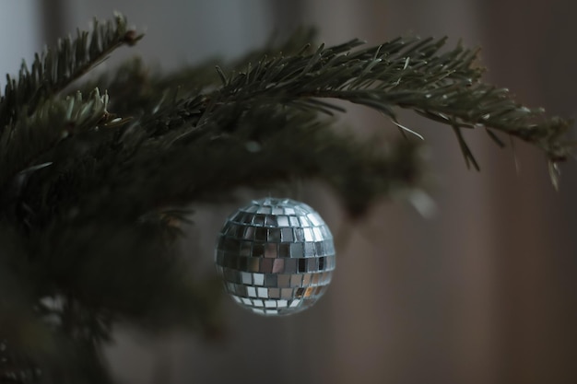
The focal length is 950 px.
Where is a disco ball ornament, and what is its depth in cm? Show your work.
Position in the image: (275, 256)
Edge pixels: (217, 238), (332, 274)
Span in pixels = √((332 − 217)² + (274 − 238)²) = 121 px
Physical span ≈ 5.2 cm
Depth = focal length × physical span ÷ span in pixels = 950 × 5.2 ÷ 121 = 40.8 cm
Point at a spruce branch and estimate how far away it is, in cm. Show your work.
Position in the image: (400, 88)
Edge pixels: (223, 75), (569, 122)
Span in pixels = √((569 − 223)² + (122 − 75)²) = 349 px
Physical span ≈ 13.6 cm
Depth = focal length × physical span ÷ span in pixels = 950 × 13.6 ÷ 349 = 37.0 cm
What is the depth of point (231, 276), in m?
0.408
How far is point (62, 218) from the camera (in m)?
0.399
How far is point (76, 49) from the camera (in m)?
0.414
